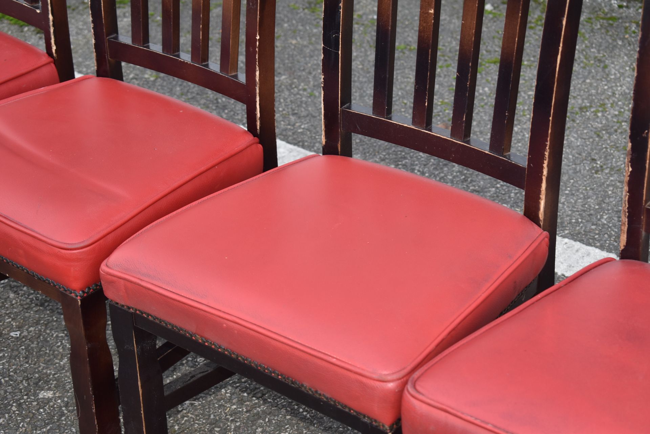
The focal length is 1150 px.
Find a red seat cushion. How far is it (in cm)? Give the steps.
Location: (332, 273)
Edge pixels: (101, 276), (537, 273)
Size in the image = √((537 − 101)² + (276 − 273)²) = 436 px
True size ≈ 54.0 cm
Depth = focal length × true size / size in the image = 1150 × 54.0 / 436 = 142.4 cm
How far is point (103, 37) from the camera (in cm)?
187.3
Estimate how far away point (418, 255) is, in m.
1.431
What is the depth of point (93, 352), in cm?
155.6
